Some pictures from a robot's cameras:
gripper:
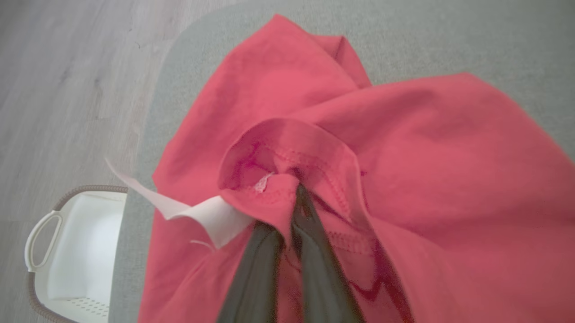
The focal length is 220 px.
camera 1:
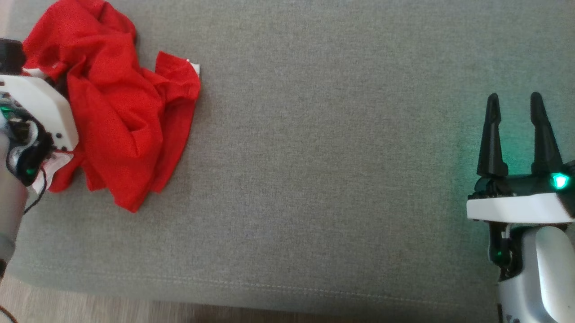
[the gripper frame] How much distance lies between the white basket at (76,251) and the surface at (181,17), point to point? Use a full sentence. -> The distance from the white basket at (76,251) to the surface at (181,17) is 823 millimetres.
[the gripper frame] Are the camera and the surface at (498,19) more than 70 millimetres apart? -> Yep.
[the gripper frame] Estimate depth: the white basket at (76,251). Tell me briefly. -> The depth of the white basket at (76,251) is 430 millimetres.
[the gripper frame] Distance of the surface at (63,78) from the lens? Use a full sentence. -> The camera sees the surface at (63,78) at a depth of 781 millimetres.
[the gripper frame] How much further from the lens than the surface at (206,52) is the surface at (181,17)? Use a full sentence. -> The depth of the surface at (181,17) exceeds that of the surface at (206,52) by 572 millimetres.
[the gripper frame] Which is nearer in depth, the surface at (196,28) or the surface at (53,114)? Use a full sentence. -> Depth-wise, of the surface at (196,28) and the surface at (53,114), the nearer is the surface at (196,28).
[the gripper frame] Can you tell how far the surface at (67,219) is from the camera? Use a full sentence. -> Relative to the camera, the surface at (67,219) sits at a depth of 434 millimetres.
